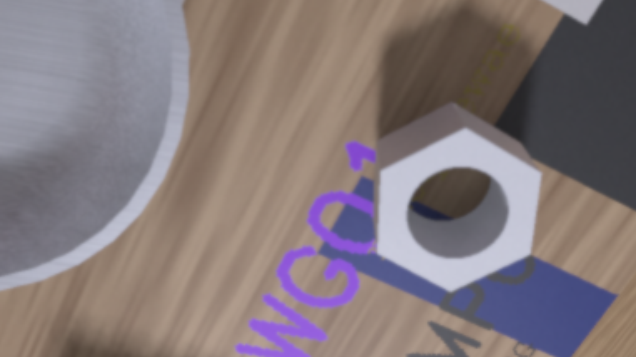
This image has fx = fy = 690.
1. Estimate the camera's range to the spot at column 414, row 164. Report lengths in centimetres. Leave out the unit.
13.5
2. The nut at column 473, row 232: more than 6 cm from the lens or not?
Yes.
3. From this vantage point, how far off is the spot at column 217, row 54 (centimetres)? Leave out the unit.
14.4
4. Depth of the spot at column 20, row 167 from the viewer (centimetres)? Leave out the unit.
15.0
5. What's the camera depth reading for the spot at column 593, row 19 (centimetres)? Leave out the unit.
13.9
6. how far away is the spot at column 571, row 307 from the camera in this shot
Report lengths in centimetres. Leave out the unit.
16.8
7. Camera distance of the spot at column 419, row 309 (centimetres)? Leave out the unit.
16.9
